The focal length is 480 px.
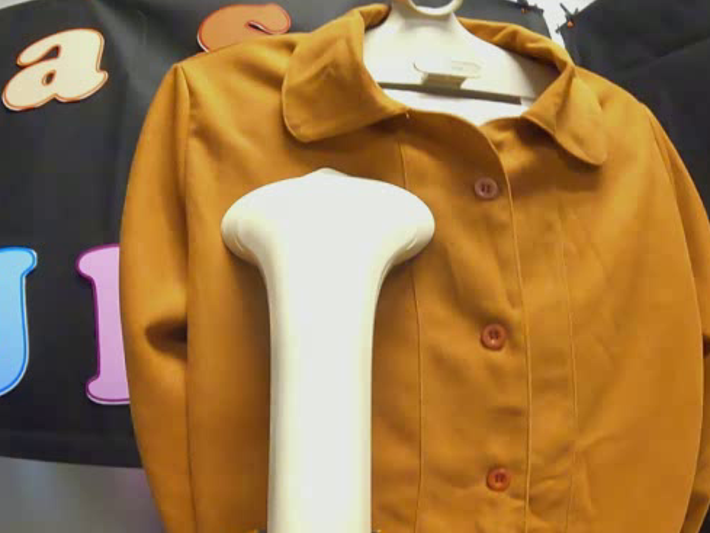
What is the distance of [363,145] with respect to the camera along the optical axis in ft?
0.961

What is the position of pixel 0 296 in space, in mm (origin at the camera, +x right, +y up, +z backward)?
(-649, -34, -703)

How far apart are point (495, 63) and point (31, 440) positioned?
953 mm

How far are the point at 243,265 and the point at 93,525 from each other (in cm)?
24.7

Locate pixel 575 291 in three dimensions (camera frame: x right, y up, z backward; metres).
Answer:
(0.144, -0.013, -0.288)

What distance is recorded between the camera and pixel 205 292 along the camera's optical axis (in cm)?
26.5

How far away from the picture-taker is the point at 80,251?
0.759 meters

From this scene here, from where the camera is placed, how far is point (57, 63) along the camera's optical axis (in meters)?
0.791

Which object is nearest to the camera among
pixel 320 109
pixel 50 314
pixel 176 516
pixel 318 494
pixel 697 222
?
pixel 318 494

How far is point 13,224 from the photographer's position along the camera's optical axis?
0.729 meters

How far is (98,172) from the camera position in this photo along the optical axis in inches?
31.15

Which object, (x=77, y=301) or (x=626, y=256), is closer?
(x=626, y=256)

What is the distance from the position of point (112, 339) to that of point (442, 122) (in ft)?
2.322

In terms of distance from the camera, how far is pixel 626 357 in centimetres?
28.5

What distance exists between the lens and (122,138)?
2.668ft

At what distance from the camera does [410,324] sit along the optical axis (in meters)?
0.277

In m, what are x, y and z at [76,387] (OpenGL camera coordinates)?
(-0.496, -0.229, -0.716)

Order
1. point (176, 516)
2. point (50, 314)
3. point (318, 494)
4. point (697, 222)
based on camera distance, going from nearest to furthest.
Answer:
point (318, 494), point (176, 516), point (697, 222), point (50, 314)

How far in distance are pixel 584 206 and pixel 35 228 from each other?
34.02 inches

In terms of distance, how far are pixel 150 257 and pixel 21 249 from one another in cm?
66.7

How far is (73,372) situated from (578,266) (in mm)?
802

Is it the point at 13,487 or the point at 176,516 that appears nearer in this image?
the point at 176,516
